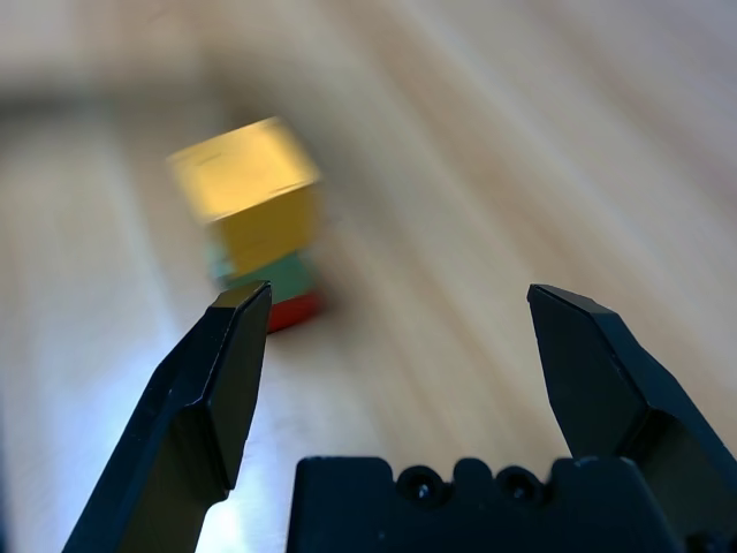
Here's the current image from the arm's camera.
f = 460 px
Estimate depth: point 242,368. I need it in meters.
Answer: 0.102 m
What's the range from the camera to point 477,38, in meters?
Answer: 0.411 m
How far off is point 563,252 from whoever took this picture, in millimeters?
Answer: 295 mm
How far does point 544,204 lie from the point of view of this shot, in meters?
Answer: 0.316 m
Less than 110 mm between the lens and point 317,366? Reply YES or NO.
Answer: NO
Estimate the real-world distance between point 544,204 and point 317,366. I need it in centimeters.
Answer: 19.3 cm
